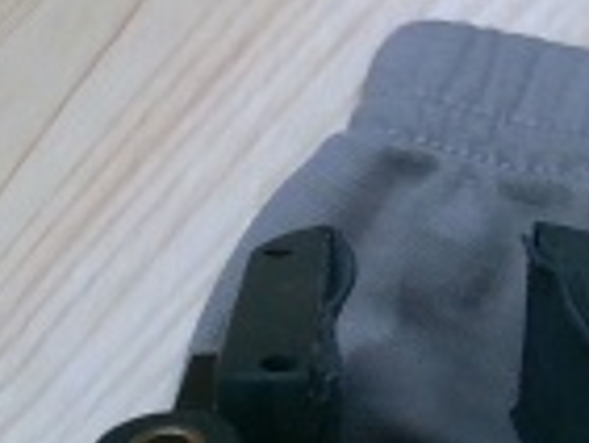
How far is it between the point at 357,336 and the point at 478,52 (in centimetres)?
4.1

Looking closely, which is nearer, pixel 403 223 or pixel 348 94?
pixel 403 223

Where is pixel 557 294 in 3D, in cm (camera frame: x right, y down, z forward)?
(2.7, 0.7, 9.0)

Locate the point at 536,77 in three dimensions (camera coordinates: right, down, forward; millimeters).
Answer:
(31, -18, 115)

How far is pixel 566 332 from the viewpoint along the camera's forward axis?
8.8 cm

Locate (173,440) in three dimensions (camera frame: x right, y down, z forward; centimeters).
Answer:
(-1.0, 1.8, 7.5)

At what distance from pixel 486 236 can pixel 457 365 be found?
0.053 ft

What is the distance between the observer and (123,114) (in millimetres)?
143

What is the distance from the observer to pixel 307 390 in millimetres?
77

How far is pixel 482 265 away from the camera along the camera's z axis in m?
0.105

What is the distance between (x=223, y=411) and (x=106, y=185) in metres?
0.067

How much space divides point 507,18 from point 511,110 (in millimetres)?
24

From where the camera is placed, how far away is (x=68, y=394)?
12.5 centimetres

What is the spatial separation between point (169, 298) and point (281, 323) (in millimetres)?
44

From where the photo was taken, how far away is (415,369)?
0.101m

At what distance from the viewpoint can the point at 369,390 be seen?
0.333ft

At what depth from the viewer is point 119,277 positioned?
0.428ft

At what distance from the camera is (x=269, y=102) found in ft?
0.450
